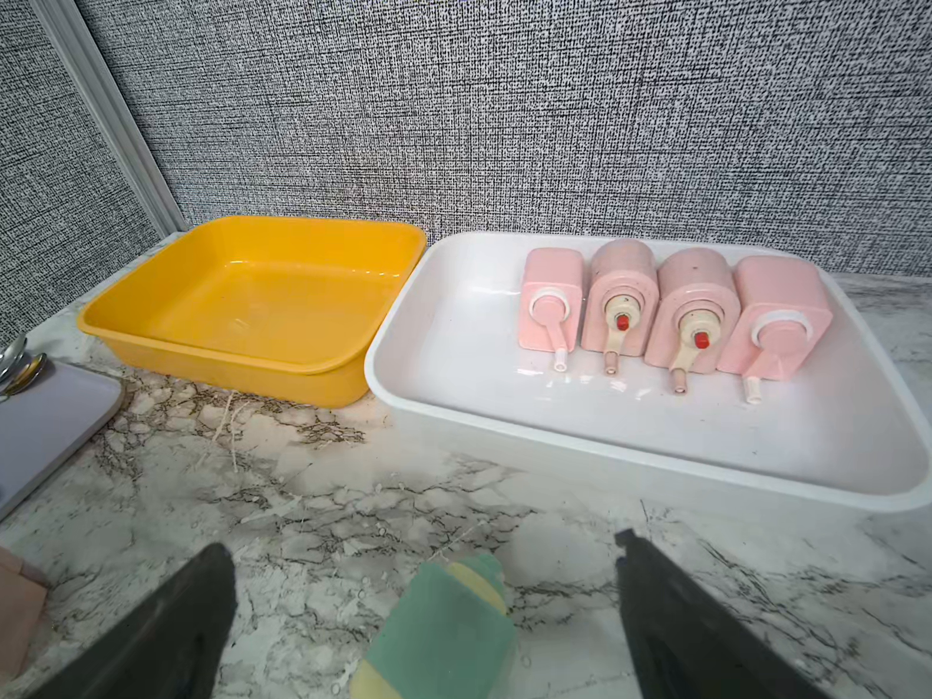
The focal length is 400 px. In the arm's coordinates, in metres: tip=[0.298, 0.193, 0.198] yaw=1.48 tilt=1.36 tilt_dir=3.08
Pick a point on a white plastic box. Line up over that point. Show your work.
White plastic box: at (668, 474)
Spot straight below the gripper: (460, 697)
Offset right in the image ≈ 0.133 m
Offset up in the image ≈ 0.102 m
Image right, in the arm's axes = (cos(yaw), sin(yaw)) = (cos(1.48), sin(1.48)) = (0.091, 0.996)
Image up, in the arm's axes = (-sin(yaw), cos(yaw)) = (-0.996, 0.091)
Move = offset right × image right + offset up × image up = 0.133 × (0.091, 0.996) + 0.102 × (-0.996, 0.091) = (-0.089, 0.142) m
New position = tip + move = (0.298, 0.193) + (-0.089, 0.142) = (0.209, 0.335) m
Distance to move = √((-0.089)² + 0.142²) = 0.168 m
Lined up to begin with (within 0.02 m)? 0.168 ≥ 0.02, so no
